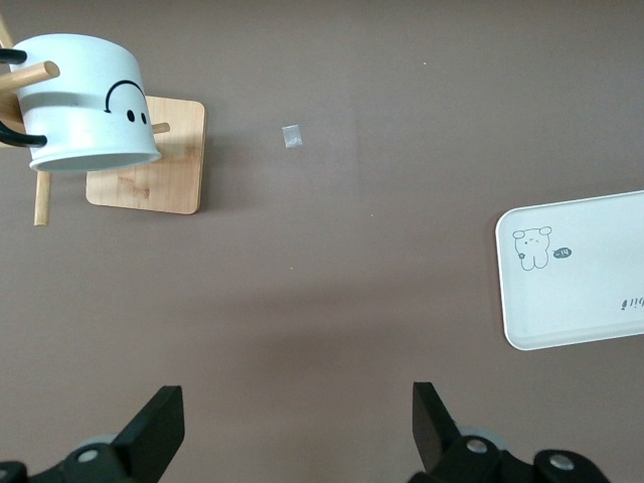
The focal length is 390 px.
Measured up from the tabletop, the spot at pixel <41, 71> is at 13.0 inches.
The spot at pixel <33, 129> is 11.4 inches above the tabletop.
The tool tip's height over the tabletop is 16.4 inches.
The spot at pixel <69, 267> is 0.0 inches above the tabletop.
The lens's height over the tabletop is 22.6 inches.
